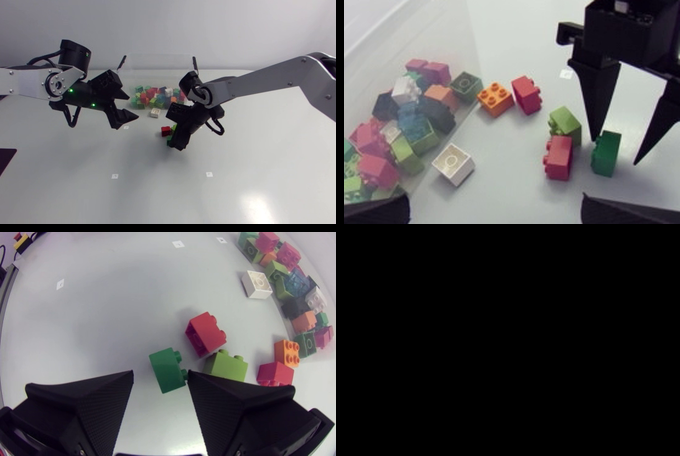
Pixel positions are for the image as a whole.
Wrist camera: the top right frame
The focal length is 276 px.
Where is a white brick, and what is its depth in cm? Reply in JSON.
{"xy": [454, 165], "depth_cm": 27.9}
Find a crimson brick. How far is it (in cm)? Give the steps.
Position in the image: (526, 95)
Edge pixels: (522, 77), (532, 113)
Apparent size = sqrt((532 - 522)**2 + (113 - 77)**2) = 37 px
True size ~ 4.3 cm
Depth = focal length * true size / apparent size = 276 * 4.3 / 37 = 32.1 cm
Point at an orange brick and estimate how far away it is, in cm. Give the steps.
Position in the image: (495, 99)
Edge pixels: (483, 109), (508, 90)
Apparent size = sqrt((508 - 483)**2 + (109 - 90)**2) = 31 px
True size ~ 3.7 cm
Depth = focal length * true size / apparent size = 276 * 3.7 / 31 = 32.9 cm
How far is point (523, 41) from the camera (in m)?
0.408
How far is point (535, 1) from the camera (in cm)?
48.0
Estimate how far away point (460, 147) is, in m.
0.317
